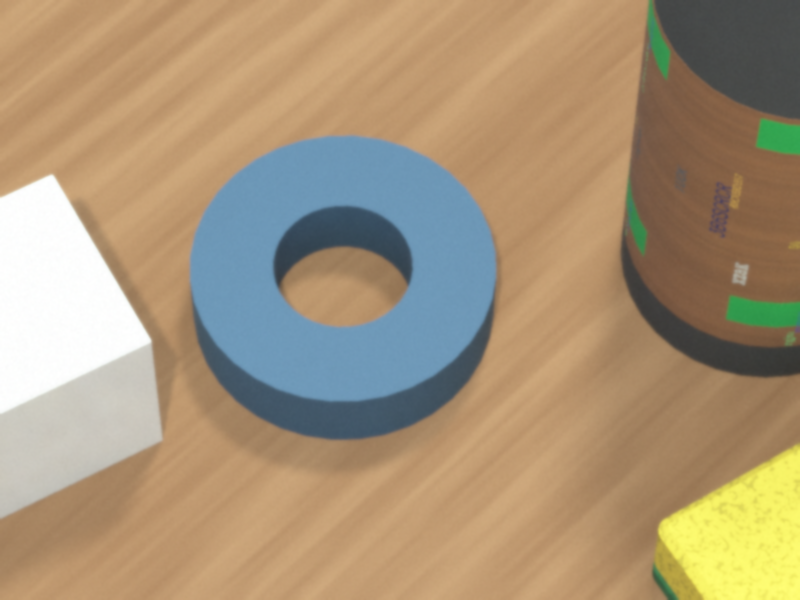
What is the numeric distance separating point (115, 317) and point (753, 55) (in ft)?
0.511

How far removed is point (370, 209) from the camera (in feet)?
2.709

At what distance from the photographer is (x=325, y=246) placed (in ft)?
2.761

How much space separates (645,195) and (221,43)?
130mm

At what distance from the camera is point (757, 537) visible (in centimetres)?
77.9

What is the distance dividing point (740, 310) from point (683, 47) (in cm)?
8.9

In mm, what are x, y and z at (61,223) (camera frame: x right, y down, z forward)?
(-75, -17, 790)

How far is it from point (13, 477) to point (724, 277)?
0.537ft

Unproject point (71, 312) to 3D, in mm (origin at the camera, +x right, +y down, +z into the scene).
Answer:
(-71, 3, 779)

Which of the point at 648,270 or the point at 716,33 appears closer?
the point at 716,33

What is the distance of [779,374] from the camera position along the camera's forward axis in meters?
0.825

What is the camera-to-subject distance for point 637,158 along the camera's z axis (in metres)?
0.793

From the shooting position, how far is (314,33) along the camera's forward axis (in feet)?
2.862

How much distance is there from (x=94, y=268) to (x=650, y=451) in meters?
0.135

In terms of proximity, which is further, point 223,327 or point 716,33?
point 223,327

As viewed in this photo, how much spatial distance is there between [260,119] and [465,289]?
78 millimetres

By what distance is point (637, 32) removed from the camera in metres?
0.873

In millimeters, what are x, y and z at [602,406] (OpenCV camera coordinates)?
(47, 24, 823)

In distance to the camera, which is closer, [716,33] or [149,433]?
[716,33]

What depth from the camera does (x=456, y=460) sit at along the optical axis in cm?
81.6

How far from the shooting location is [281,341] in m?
0.809
